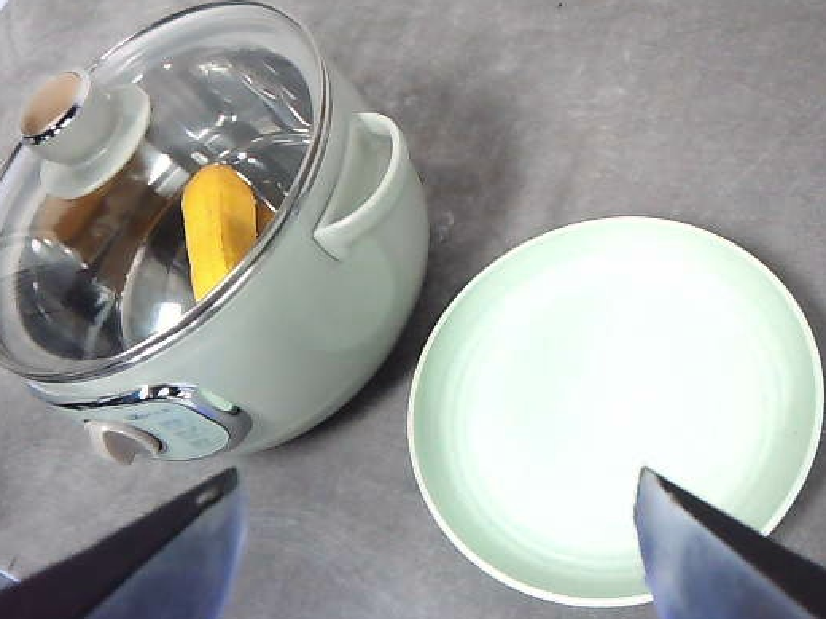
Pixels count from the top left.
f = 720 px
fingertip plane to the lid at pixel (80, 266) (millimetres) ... 312
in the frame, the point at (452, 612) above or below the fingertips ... below
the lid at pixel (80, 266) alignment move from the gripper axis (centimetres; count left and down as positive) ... +21.8, +4.0
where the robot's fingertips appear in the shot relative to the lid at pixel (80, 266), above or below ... below
